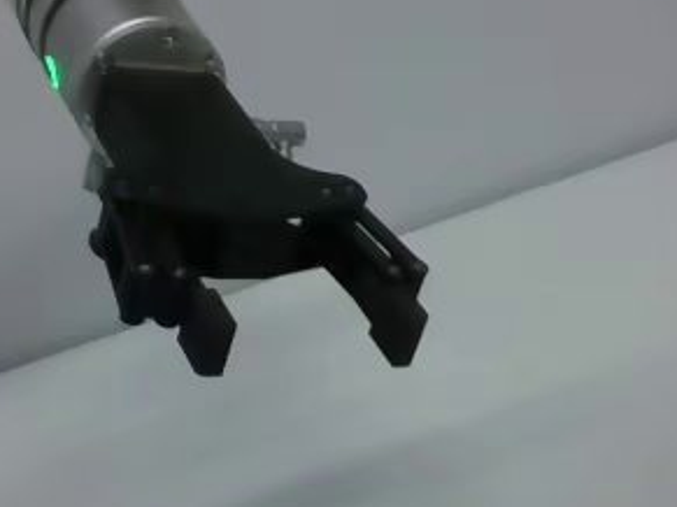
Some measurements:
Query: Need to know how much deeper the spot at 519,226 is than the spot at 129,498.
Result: About 0.220 m further away.
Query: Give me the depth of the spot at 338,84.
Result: 0.915 m from the camera.
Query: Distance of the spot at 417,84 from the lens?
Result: Maybe 0.932 m.
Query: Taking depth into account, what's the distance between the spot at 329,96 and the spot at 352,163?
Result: Roughly 0.049 m in a straight line.
